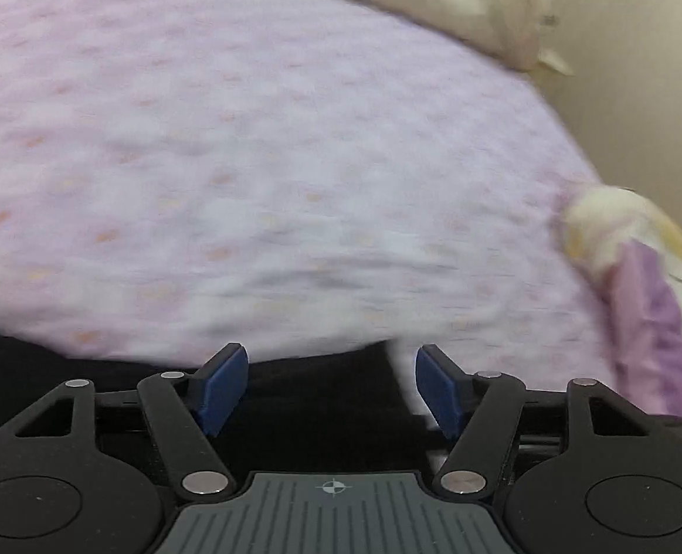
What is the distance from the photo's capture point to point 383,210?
411mm

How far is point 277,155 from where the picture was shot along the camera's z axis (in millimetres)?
380

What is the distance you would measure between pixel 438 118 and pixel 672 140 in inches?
47.27

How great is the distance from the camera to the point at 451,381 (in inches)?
4.22

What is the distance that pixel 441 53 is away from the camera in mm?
788

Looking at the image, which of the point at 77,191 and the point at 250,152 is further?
the point at 250,152

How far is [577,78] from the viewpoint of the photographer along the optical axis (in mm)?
1447

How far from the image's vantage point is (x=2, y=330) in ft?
0.62

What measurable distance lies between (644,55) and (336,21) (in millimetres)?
1326

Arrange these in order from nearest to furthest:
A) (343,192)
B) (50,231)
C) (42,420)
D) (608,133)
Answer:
(42,420)
(50,231)
(343,192)
(608,133)

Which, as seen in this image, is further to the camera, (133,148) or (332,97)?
(332,97)

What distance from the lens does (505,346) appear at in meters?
0.39

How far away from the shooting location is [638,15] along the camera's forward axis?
3.758 feet

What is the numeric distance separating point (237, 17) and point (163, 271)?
43.6cm

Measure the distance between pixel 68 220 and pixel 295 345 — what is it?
0.571ft

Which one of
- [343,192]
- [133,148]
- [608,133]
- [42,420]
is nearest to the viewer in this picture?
[42,420]

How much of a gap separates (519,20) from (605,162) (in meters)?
0.85

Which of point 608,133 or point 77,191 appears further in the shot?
point 608,133

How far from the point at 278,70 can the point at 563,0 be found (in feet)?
5.36

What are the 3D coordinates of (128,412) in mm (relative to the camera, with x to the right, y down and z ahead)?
(-46, 30, 84)

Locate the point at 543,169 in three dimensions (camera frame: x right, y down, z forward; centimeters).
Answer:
(34.3, -17.8, 66.5)

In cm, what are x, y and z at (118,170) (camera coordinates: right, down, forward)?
(-16.5, -7.8, 28.7)

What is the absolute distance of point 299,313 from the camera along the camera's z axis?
301 millimetres
